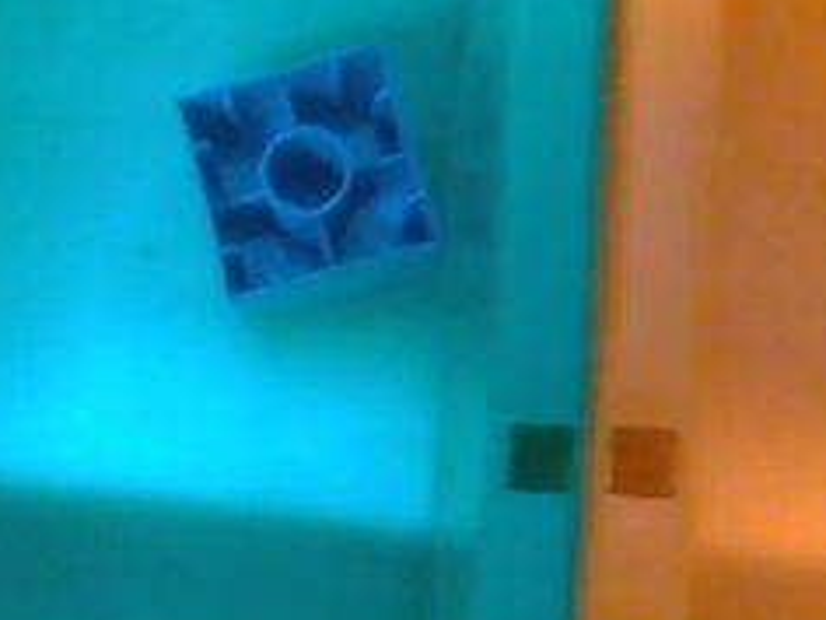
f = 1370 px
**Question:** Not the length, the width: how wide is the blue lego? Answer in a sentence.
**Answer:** My estimate is 1.2 in.

